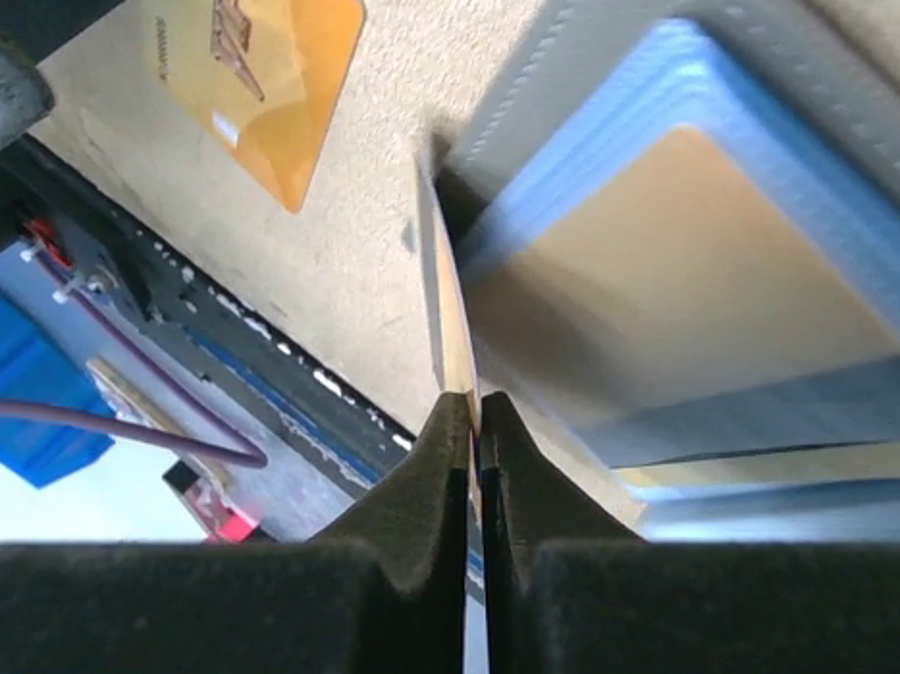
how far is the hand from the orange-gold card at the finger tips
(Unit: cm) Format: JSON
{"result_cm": 8.7}
